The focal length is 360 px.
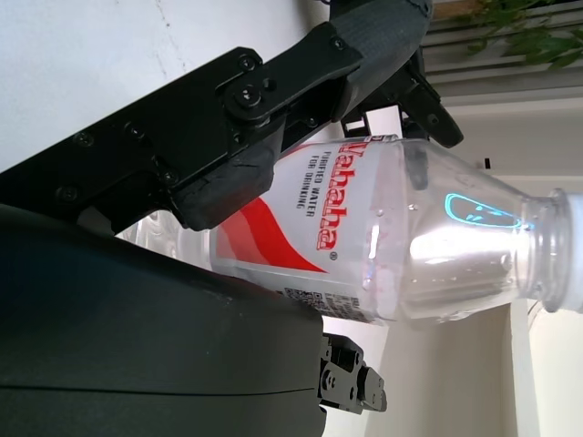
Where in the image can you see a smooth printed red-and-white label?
(291, 240)

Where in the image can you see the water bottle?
(401,247)

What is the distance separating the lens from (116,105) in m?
0.137

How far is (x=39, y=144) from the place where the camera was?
0.115 metres

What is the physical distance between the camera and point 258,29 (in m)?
0.220

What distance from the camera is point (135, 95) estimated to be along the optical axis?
14.4 centimetres
